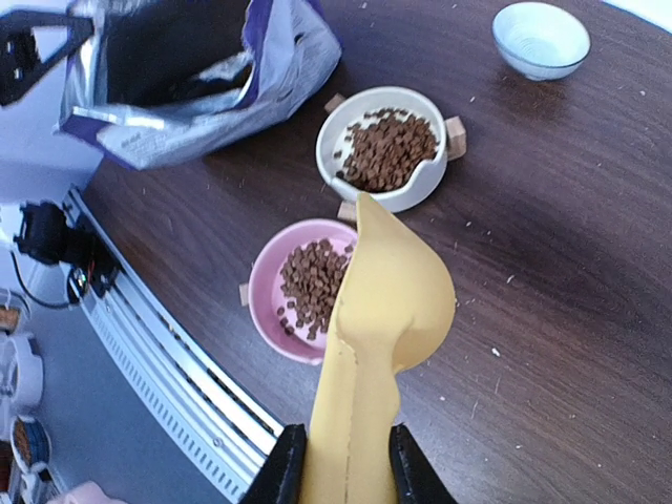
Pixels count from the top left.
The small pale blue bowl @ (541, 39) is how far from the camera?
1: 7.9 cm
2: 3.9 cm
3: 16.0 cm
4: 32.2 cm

4

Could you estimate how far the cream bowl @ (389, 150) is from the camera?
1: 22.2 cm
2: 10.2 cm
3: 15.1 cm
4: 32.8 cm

4

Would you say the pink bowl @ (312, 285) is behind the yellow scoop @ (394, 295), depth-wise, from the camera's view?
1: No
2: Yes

2

